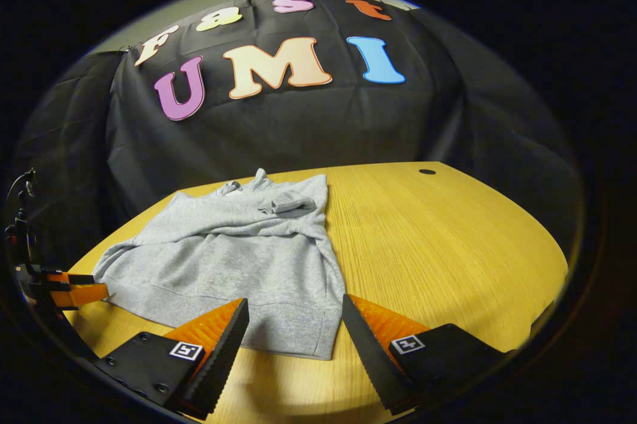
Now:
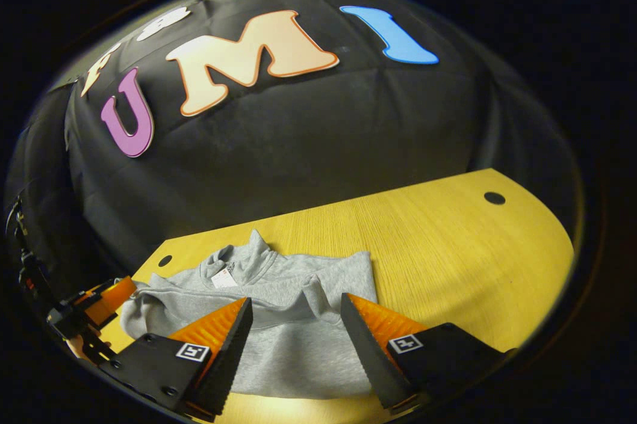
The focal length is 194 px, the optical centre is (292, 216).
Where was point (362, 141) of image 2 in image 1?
[337, 130]
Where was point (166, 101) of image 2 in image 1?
[217, 85]
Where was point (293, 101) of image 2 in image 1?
[299, 102]
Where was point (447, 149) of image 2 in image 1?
[399, 142]
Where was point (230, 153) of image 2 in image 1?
[252, 127]
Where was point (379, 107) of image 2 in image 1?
[350, 111]
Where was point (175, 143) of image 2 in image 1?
[215, 114]
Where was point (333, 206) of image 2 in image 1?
[312, 170]
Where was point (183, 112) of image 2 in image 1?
[231, 96]
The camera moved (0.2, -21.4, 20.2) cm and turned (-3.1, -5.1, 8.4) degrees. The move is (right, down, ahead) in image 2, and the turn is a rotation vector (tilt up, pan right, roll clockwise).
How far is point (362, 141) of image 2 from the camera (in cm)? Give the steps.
In image 1: (337, 130)
Lens distortion: too large to triangulate
Depth by eye ≈ 38.1 cm
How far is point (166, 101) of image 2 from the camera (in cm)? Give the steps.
In image 1: (217, 85)
Lens distortion: too large to triangulate
Depth by eye ≈ 32.8 cm
